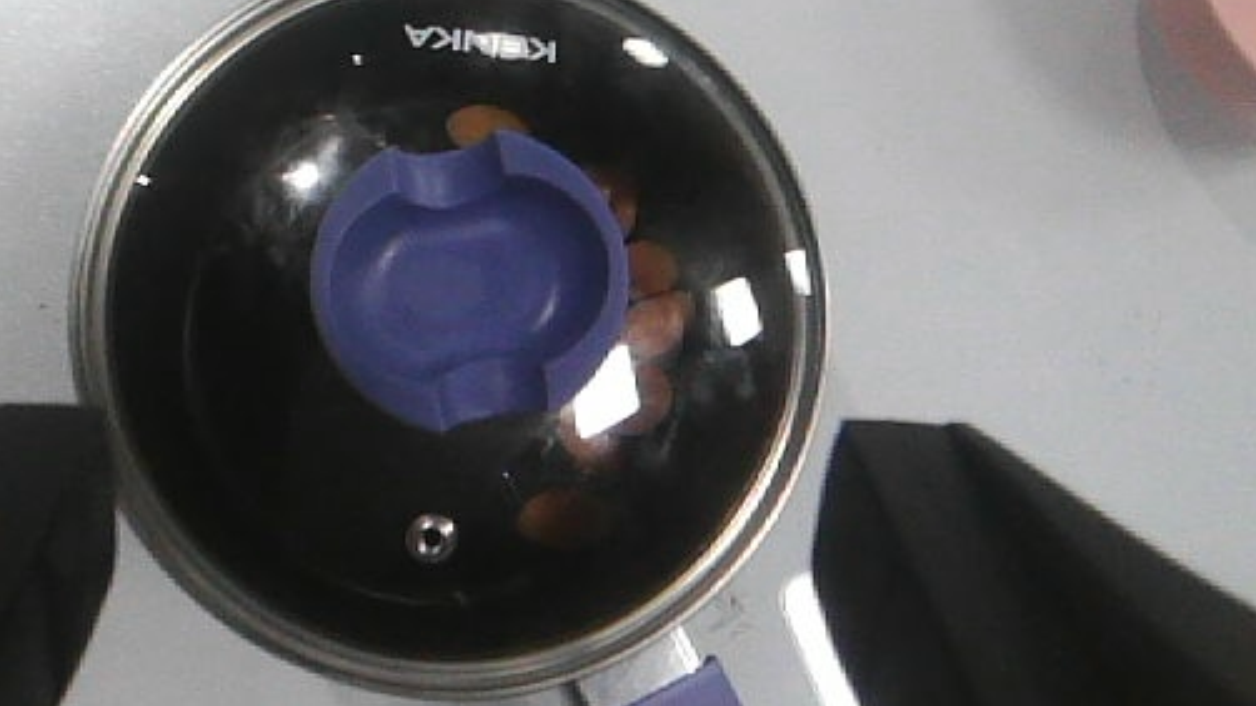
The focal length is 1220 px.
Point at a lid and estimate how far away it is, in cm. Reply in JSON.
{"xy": [446, 319], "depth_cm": 23.7}
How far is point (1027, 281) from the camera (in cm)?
37.2
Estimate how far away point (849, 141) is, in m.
0.38
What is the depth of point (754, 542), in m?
0.27
